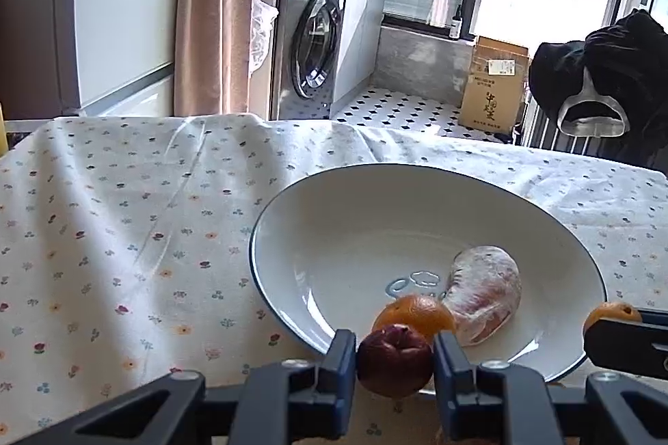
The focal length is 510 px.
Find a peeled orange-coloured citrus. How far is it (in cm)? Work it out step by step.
Location: (423, 313)
Edges: (383, 309), (455, 323)
Span in pixels = sqrt((455 - 383)**2 + (323 - 309)**2) = 73 px
Actual span ~ 3.5 cm
Depth = focal length * actual span / span in pixels = 510 * 3.5 / 73 = 24.5 cm
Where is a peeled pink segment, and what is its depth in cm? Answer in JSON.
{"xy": [484, 285], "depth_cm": 29.2}
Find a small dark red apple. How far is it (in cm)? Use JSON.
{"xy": [393, 356], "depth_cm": 13.4}
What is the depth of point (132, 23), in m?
0.895
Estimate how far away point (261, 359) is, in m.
0.247
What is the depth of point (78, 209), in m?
0.303
